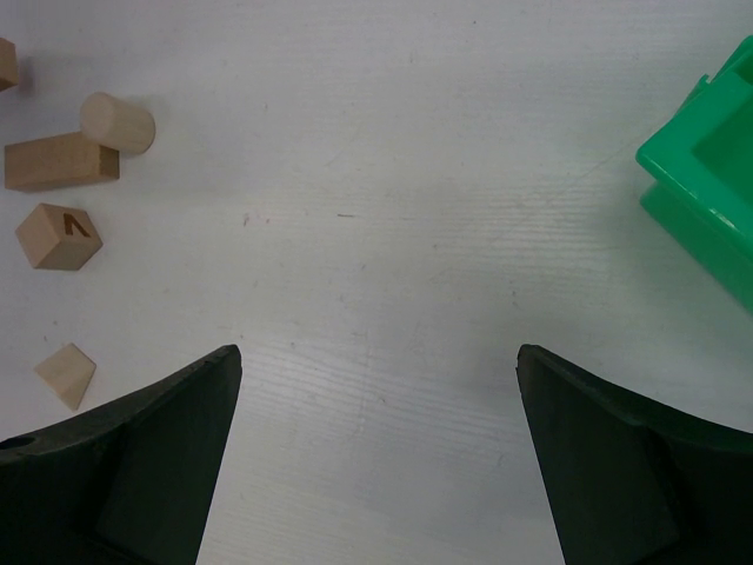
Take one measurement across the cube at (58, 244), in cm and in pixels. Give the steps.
Physical span ≈ 4.1 cm
Opposite edges: (57, 270), (61, 207)
Span in pixels = √((61 - 57)² + (270 - 207)²) = 63 px
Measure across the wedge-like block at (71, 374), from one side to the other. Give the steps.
Physical span ≈ 3.2 cm
Opposite edges: (53, 355), (85, 389)
Span in pixels = √((85 - 53)² + (389 - 355)²) = 47 px
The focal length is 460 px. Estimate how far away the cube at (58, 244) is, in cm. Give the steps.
Distance from the camera = focal length · physical span / span in pixels = 460 · 4.1 / 63 = 29.9 cm
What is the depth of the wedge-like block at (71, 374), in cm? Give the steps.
Distance from the camera = focal length · physical span / span in pixels = 460 · 3.2 / 47 = 31.3 cm
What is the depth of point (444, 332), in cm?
22.9
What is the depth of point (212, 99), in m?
0.28
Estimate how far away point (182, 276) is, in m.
0.28
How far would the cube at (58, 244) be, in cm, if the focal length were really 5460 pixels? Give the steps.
Distance from the camera = focal length · physical span / span in pixels = 5460 · 4.1 / 63 = 355.3 cm
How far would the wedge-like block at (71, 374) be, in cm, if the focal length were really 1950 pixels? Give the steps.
Distance from the camera = focal length · physical span / span in pixels = 1950 · 3.2 / 47 = 132.8 cm
